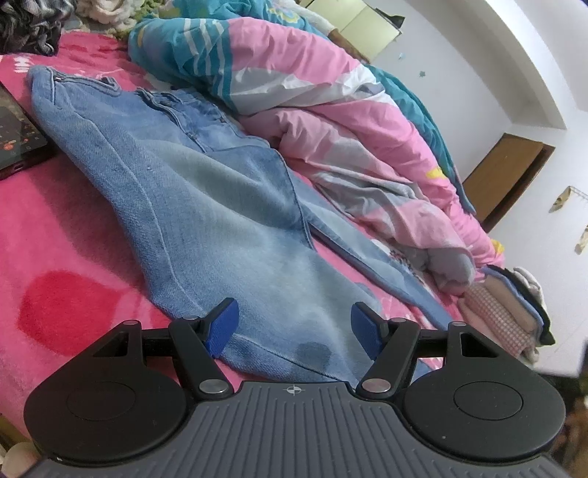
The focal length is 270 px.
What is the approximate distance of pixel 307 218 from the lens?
1.067 ft

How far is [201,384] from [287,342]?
0.092 metres

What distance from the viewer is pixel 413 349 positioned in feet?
0.255

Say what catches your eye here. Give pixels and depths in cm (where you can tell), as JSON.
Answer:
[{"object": "dark tablet", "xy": [18, 135]}, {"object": "pink bedsheet", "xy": [62, 257], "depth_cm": 9.7}]

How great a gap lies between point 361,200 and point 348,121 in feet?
0.552

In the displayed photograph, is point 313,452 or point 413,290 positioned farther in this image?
point 413,290

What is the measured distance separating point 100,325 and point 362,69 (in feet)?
1.864

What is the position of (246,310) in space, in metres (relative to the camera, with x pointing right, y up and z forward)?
(-0.026, -0.036, 0.149)

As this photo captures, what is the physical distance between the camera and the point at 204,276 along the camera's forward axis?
5.59 inches

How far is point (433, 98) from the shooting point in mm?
2070

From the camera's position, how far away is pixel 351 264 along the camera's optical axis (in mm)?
359

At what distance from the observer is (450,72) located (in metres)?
1.919

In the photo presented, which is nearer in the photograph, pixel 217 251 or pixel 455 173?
pixel 217 251

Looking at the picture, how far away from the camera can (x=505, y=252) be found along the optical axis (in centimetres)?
158.0

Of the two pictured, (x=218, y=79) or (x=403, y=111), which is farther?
(x=403, y=111)

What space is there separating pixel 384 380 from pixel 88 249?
0.137 meters

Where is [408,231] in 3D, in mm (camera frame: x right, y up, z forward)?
(259, 28, 597)

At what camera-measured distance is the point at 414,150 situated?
0.571m
